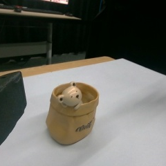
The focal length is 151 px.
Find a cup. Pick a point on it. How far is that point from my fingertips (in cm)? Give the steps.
Where the fingertips would meet: pixel (101, 85), depth ≈ 11.2 cm
Cup: pixel (73, 114), depth ≈ 21.9 cm
Forward = object depth - fingertip depth = 21.9 - 11.2 = 10.7 cm
Right of the fingertips ≈ -3.1 cm
Down from the fingertips ≈ 4.4 cm
Total distance = sqrt(forward^2 + right^2 + down^2) = sqrt(10.7^2 + (-3.1)^2 + 4.4^2) = 12.0 cm
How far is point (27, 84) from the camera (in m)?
0.394
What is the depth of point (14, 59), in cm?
212.6
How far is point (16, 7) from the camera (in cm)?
130.0
